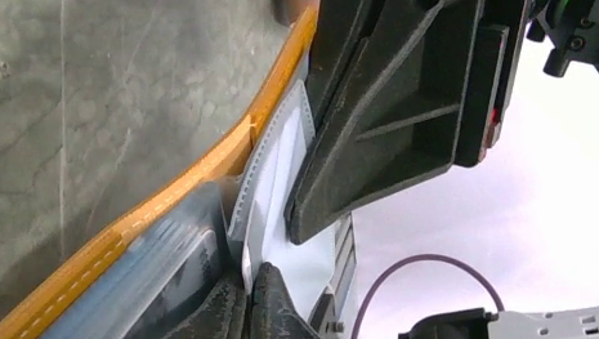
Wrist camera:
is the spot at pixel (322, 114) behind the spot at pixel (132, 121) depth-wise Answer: no
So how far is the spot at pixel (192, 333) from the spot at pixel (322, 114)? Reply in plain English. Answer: Just about 9.3 centimeters.
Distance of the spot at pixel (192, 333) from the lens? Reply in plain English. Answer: Depth: 9.2 centimeters.
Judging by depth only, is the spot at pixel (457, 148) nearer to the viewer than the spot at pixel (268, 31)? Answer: yes
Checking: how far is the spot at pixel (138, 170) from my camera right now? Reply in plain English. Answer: The camera is 21.2 centimeters from the spot at pixel (138, 170).
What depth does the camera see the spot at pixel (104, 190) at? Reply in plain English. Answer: 18.9 centimeters.
